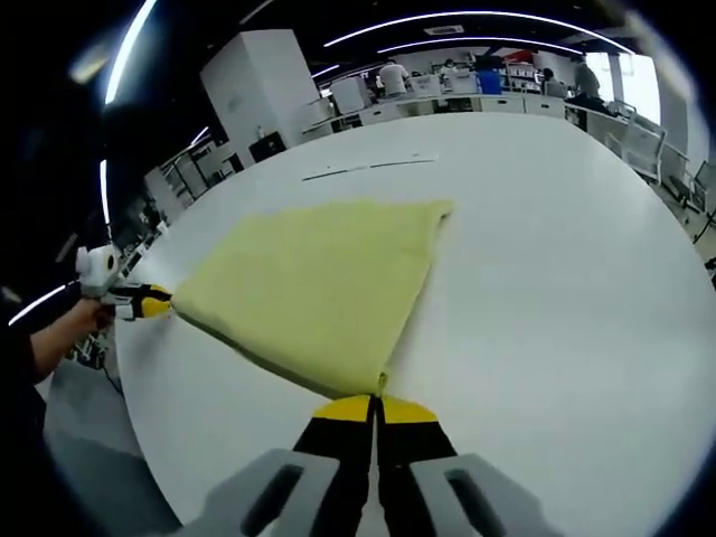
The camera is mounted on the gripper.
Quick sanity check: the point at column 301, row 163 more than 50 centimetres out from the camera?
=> Yes
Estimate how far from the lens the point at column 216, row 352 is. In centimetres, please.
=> I'd estimate 18.6 centimetres.
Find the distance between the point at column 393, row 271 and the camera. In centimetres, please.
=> It's roughly 18.1 centimetres from the lens.
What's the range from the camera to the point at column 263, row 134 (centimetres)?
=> 215.4 centimetres, roughly.
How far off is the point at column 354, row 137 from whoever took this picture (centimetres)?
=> That's 71.0 centimetres.
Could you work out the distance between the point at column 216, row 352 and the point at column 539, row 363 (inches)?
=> It comes to 10.2 inches.
